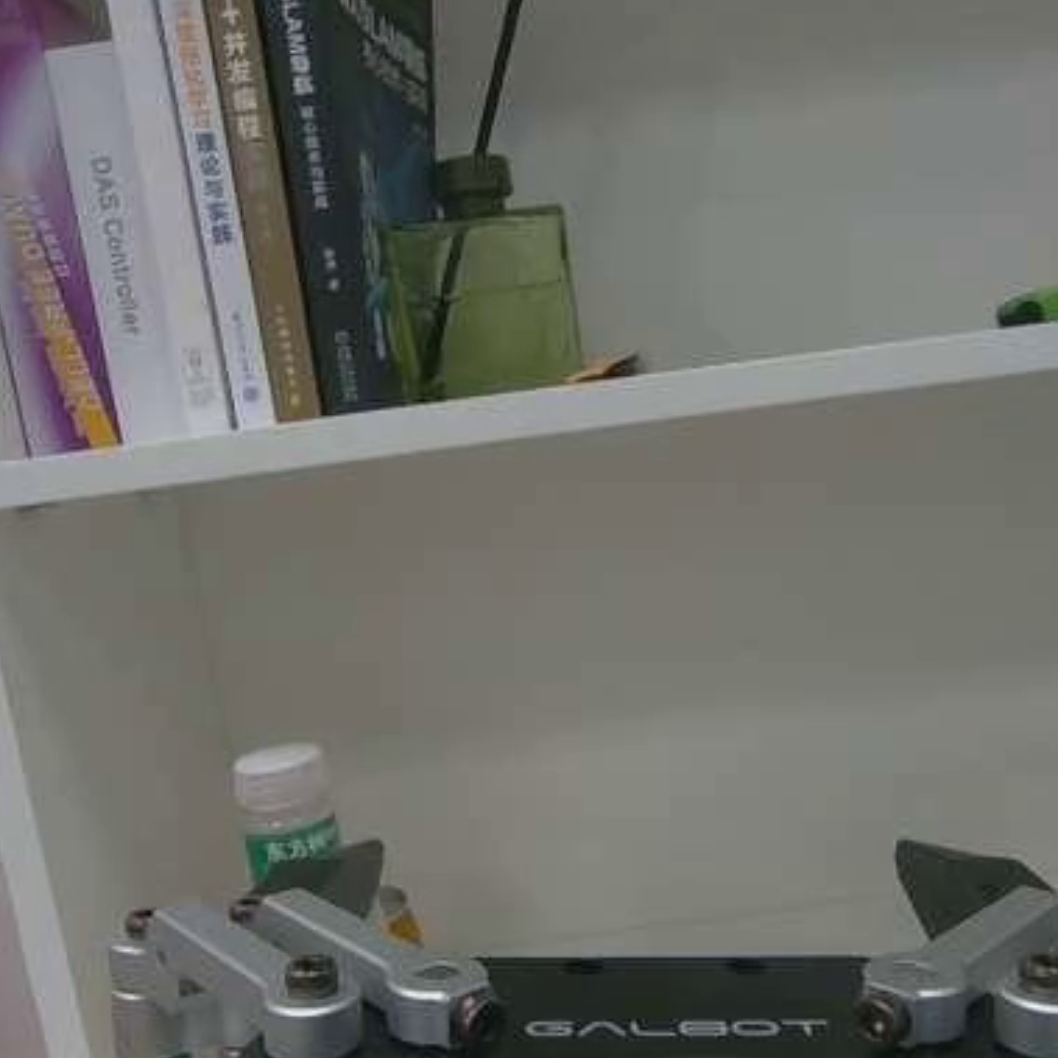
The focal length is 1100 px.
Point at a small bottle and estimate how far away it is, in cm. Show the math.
Position in the image: (280, 783)
Edges: (245, 818), (330, 803)
Span in pixels = sqrt((330 - 245)^2 + (818 - 803)^2) = 86 px
True span ≈ 3.7 cm
Distance = focal length * true span / span in pixels = 1100 * 3.7 / 86 = 47.3 cm
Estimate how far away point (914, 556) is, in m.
0.681
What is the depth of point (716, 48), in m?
0.629
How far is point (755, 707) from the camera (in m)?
0.697
